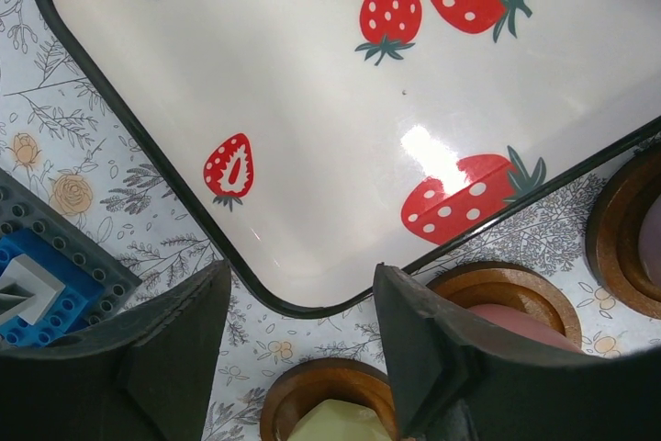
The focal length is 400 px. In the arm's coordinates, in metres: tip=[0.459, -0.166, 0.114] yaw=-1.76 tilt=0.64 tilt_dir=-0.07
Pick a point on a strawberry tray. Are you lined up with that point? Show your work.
Strawberry tray: at (352, 128)
Spot straight below the gripper: (317, 218)
Error right in the picture ≈ 0.019 m
Error up in the picture ≈ 0.054 m
Picture right, in the arm's axes = (cos(yaw), sin(yaw)) = (cos(-1.76), sin(-1.76)) = (-0.188, -0.982)
Picture up, in the arm's axes = (-sin(yaw), cos(yaw)) = (0.982, -0.188)
Move = error right × picture right + error up × picture up = 0.019 × (-0.188, -0.982) + 0.054 × (0.982, -0.188) = (0.049, -0.029) m
New position = tip + move = (0.459, -0.166) + (0.049, -0.029) = (0.508, -0.195) m
Distance to move = √(0.049² + (-0.029)²) = 0.057 m
Lined up (within 0.02 m)? 0.057 ≥ 0.02, so no
